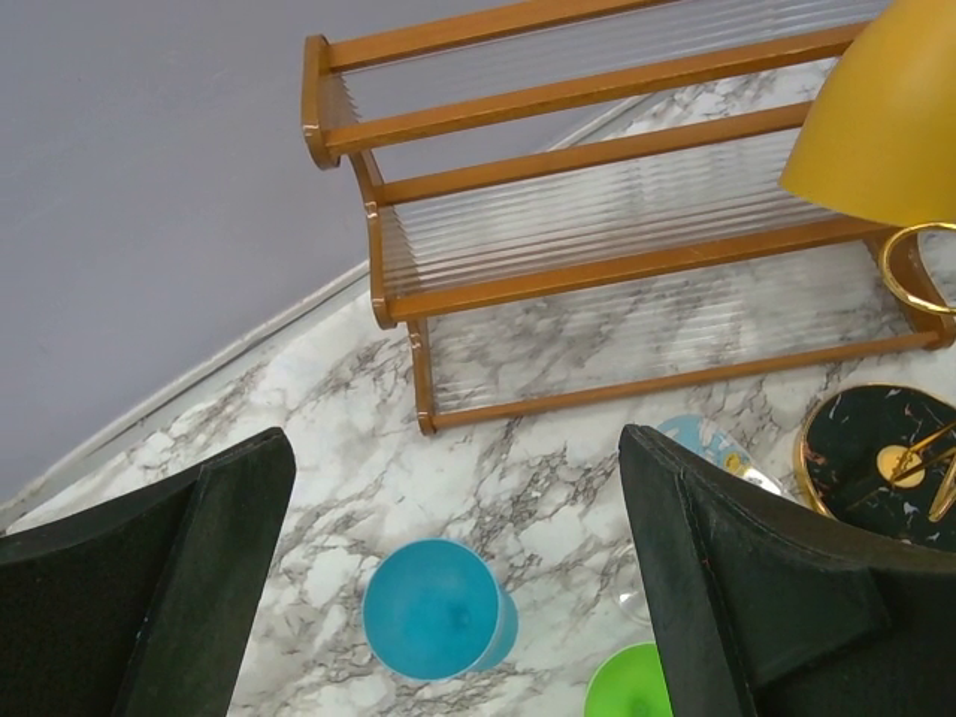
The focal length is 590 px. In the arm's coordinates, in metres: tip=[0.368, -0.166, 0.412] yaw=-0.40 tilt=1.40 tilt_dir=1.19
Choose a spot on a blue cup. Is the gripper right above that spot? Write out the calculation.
Blue cup: pixel (439, 619)
Where the gripper would land: (540, 622)
Error right in the picture ≈ -0.064 m
Error up in the picture ≈ -0.008 m
Picture right, in the arm's axes = (cos(yaw), sin(yaw)) = (cos(-0.40), sin(-0.40)) = (0.921, -0.389)
Picture up, in the arm's axes = (-sin(yaw), cos(yaw)) = (0.389, 0.921)
Move = error right · picture right + error up · picture up = -0.064 · (0.921, -0.389) + (-0.008) · (0.389, 0.921) = (-0.062, 0.018) m
New position = tip + move = (0.368, -0.166) + (-0.062, 0.018) = (0.306, -0.148) m
Length of the move = √((-0.062)² + 0.018²) = 0.065 m
Lined up (within 0.02 m)? 0.065 ≥ 0.02, so no
